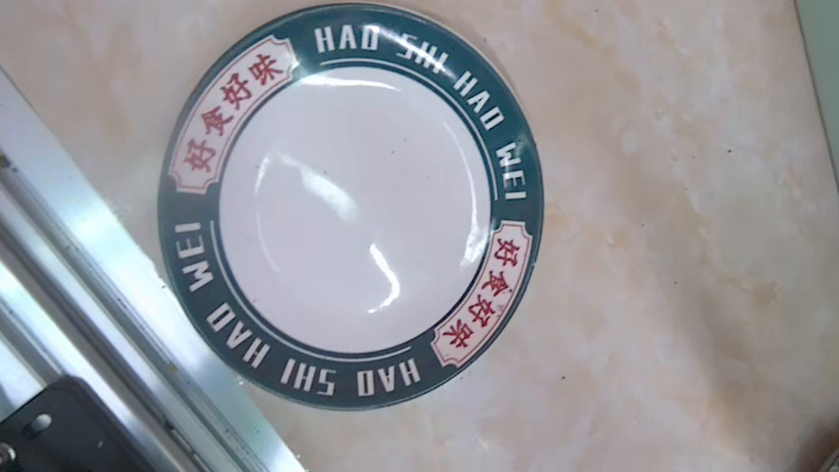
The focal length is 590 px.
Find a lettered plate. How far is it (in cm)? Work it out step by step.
Pixel: (350, 191)
Endpoints: (168, 147), (533, 263)
Apparent span = √((533 - 168)² + (263 - 147)²) = 383 px
Actual span ≈ 18.2 cm
Distance = focal length × actual span / apparent span = 590 × 18.2 / 383 = 28.0 cm
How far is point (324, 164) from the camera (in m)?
0.291
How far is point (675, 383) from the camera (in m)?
0.362
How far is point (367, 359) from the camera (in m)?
0.291
